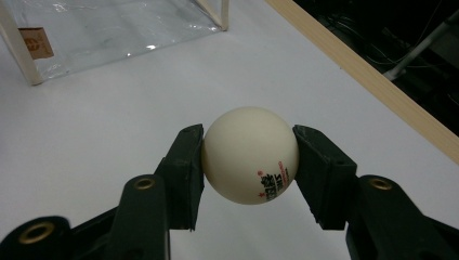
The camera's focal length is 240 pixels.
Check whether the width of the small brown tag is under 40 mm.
Yes
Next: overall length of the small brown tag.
28 mm
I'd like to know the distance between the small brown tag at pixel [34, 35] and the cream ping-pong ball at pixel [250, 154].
241 mm
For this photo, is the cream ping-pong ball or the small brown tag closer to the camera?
The cream ping-pong ball
